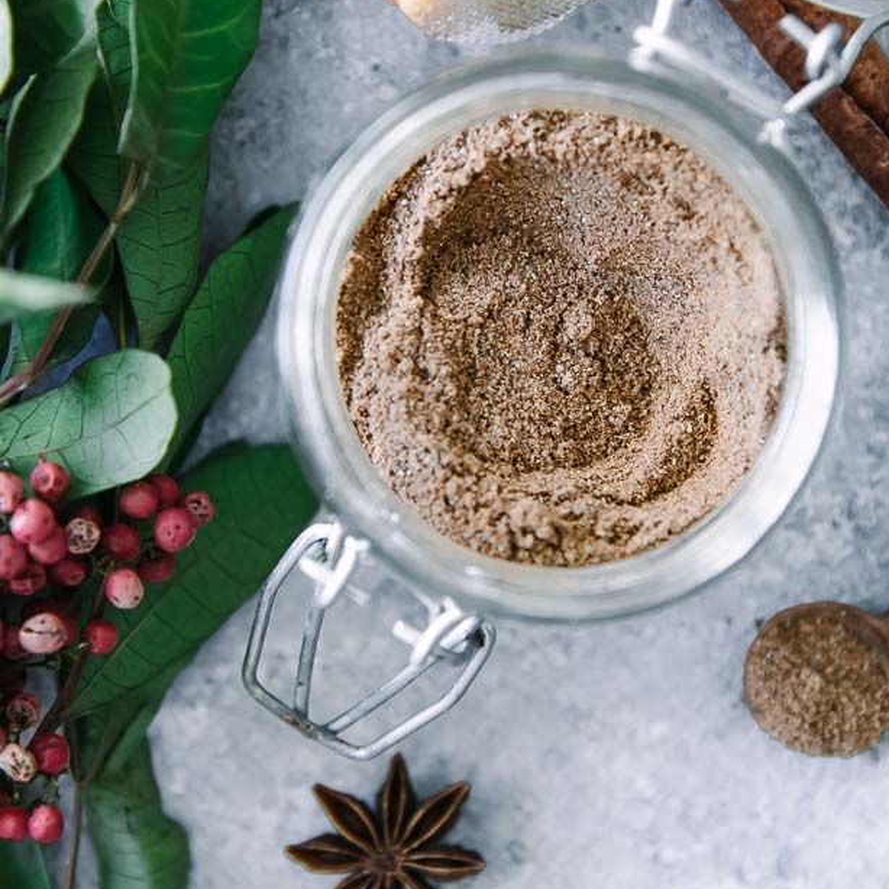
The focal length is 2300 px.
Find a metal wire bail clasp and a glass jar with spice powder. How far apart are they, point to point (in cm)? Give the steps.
Metal wire bail clasp: pixel (424, 646), depth: about 30.1 cm
Glass jar with spice powder: pixel (546, 355), depth: about 30.2 cm
Gap across the image: about 4.1 cm
Depth gap = 30.2 - 30.1 = 0.1 cm
Distance = sqrt(gap across the image^2 + depth gap^2) = sqrt(4.1^2 + 0.1^2) = 4.1 cm
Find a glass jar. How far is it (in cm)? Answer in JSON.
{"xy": [390, 517], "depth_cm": 29.2}
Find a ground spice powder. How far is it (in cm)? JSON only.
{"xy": [562, 338], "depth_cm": 30.2}
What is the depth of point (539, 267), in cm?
30.2
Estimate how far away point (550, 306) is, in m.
0.303
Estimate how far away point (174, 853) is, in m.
0.343
